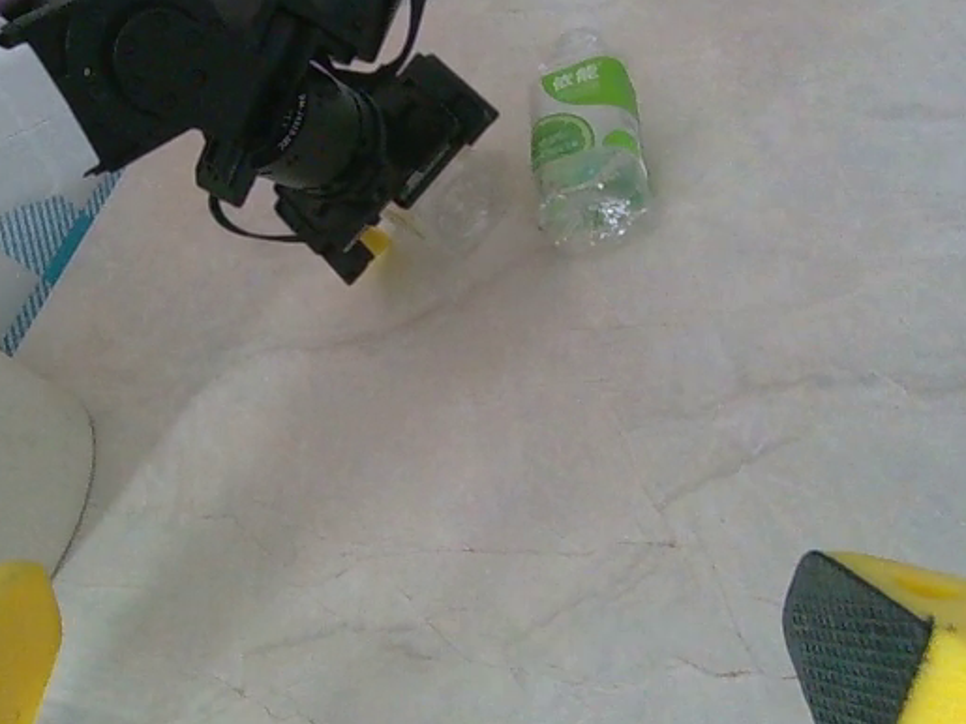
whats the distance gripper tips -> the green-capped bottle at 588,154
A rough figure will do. It's 33 centimeters.
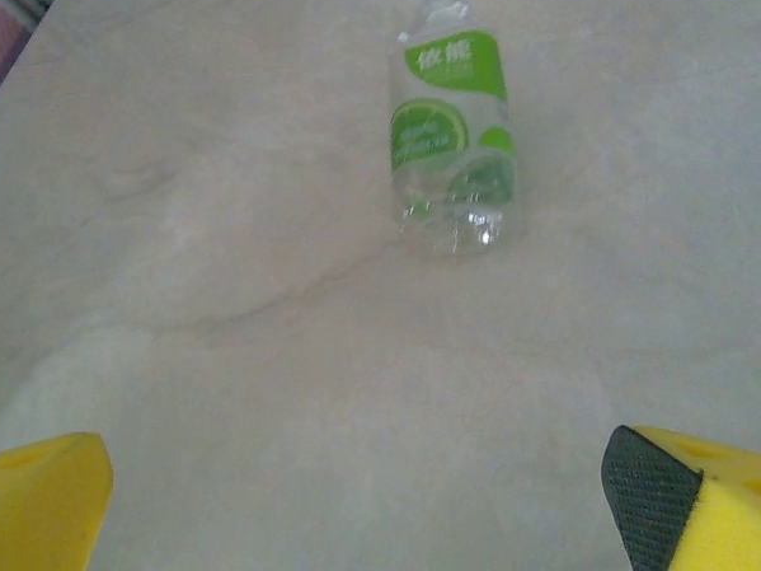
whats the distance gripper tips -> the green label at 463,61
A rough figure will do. It's 20 centimeters.
